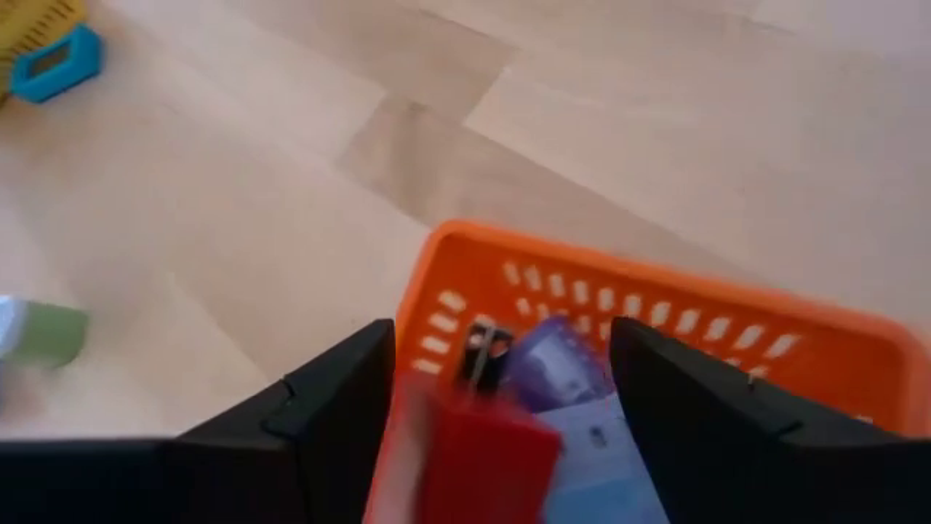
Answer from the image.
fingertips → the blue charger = 40 cm
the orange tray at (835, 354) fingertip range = 7 cm
